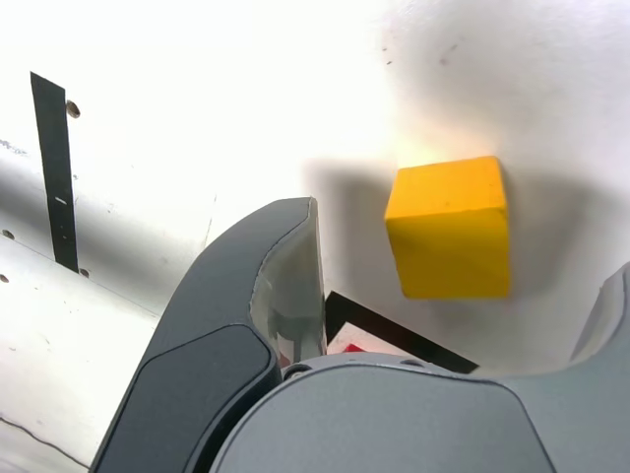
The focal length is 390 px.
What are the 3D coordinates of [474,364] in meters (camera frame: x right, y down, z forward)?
(0.095, 0.074, 0.223)

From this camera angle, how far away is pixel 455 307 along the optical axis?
8.02 inches

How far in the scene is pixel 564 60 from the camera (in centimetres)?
12.9

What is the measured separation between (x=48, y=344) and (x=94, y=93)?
0.30 m

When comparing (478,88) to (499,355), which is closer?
(478,88)

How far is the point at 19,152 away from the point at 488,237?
265 millimetres

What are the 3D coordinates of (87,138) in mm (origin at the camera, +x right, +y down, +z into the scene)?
(-124, -54, 210)

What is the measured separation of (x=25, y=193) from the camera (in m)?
0.25

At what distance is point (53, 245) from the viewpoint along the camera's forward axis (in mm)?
279

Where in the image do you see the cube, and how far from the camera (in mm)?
(451,227), 132 mm

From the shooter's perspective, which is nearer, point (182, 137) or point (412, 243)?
point (412, 243)

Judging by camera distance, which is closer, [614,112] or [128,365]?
[614,112]

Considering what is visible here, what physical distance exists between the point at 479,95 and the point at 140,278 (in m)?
0.24

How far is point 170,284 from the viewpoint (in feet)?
0.87

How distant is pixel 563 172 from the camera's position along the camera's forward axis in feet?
0.49

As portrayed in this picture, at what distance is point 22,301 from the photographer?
0.34m

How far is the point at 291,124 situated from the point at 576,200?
122mm

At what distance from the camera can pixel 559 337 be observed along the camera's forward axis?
0.639 feet
